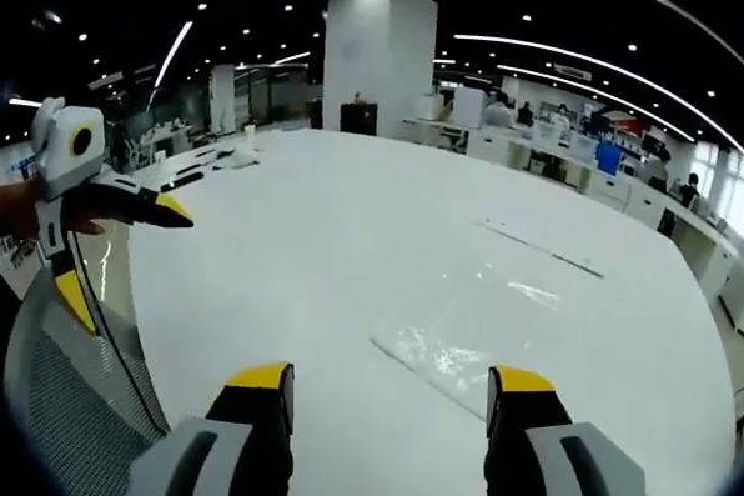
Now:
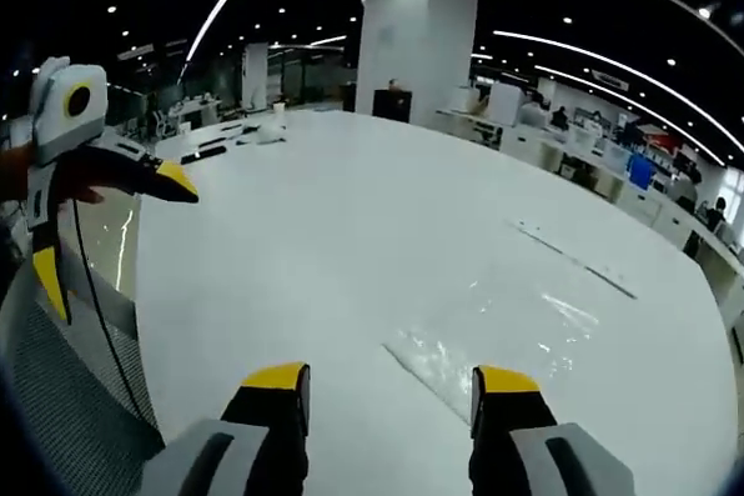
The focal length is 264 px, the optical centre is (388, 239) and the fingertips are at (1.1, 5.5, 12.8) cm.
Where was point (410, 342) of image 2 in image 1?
[392, 333]
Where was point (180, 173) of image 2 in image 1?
[174, 201]
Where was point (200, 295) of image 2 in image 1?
[197, 310]
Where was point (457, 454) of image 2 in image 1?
[450, 435]
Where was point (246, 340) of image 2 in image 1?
[240, 346]
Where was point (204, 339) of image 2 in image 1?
[202, 349]
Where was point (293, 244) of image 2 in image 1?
[279, 257]
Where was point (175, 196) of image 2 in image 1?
[172, 223]
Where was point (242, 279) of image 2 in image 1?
[235, 292]
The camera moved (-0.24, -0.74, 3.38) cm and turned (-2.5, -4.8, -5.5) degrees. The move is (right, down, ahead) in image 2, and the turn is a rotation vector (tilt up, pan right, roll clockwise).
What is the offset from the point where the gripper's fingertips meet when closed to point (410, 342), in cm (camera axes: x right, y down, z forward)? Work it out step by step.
In image 1: (392, 333)
Lens distortion: small
Corrected for the turn = (392, 333) rotated by (2.5, 4.8, 5.5) degrees = (406, 322)
Parallax in y = 322 − 342 = -20 px
Pixels from centre = 322 − 239 = 83 px
Depth = (focal length × move down − pixels from centre × move ahead) ÷ parallax = (264 × (-0.74) − 83 × 3.38) ÷ (-20) = (-195.36 − 280.54) ÷ (-20) = -475.9 ÷ (-20) = 23.8 cm
Right of the camera ≈ 2.1 cm
Down from the camera ≈ 9.8 cm
Offset = (right, down, depth) − fingertips = (2.1, 9.8, 23.8) − (1.1, 5.5, 12.8) = (1.0, 4.3, 11.0) cm
Between the fingers? no
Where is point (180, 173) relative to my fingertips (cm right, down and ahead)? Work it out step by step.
In image 1: (174, 201)
Lens distortion: noticeable, but triangulation still works here
Corrected for the turn = (174, 201) rotated by (2.5, 4.8, 5.5) degrees = (212, 173)
Parallax in x = 212 − 180 = 32 px
Pixels from centre = 212 − 388 = -176 px
Depth = (focal length × move right − pixels from centre × move ahead) ÷ parallax = (264 × (-0.24) − (-176) × 3.38) ÷ 32 = (-63.36 − (-594.88)) ÷ 32 = 531.52 ÷ 32 = 16.6 cm
Right of the camera ≈ -17.5 cm
Down from the camera ≈ -5.6 cm
Offset = (right, down, depth) − fingertips = (-17.5, -5.6, 16.6) − (1.1, 5.5, 12.8) = (-18.6, -11.1, 3.8) cm
Between the fingers? no
